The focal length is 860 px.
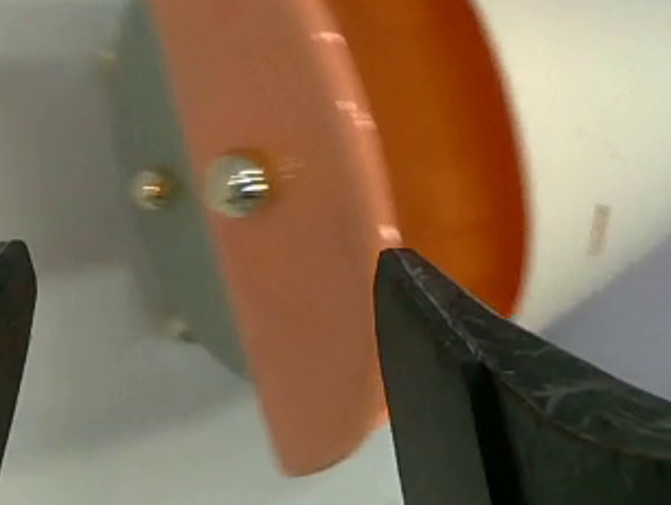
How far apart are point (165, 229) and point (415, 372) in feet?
1.142

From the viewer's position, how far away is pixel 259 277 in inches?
11.36

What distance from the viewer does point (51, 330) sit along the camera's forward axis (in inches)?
17.21

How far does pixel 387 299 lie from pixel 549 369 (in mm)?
47

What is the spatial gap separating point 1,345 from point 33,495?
0.328 metres

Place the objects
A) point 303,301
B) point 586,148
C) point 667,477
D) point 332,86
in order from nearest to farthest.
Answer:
point 667,477, point 332,86, point 303,301, point 586,148

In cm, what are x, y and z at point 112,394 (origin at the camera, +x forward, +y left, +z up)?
(46.1, 12.0, -7.6)

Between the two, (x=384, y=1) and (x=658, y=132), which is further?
(x=658, y=132)

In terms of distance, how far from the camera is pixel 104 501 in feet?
1.485

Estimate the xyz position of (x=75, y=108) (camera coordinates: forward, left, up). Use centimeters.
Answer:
(45.6, 14.3, 7.9)

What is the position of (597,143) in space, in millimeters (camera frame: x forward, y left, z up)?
(336, -98, 42)

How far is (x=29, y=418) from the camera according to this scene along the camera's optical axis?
1.400 feet

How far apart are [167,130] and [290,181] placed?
5.68 inches

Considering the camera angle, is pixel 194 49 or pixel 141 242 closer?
pixel 194 49

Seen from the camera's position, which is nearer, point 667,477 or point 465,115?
point 667,477

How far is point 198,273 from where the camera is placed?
1.406 feet

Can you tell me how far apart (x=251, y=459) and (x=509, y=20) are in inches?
12.56

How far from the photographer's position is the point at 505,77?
29.6 cm

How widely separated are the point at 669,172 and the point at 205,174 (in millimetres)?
217

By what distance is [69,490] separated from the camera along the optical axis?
0.439 m

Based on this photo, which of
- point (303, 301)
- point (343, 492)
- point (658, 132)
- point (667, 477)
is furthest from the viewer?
point (343, 492)

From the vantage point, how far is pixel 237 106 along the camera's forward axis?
10.82 inches

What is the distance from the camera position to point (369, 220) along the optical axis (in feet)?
0.824
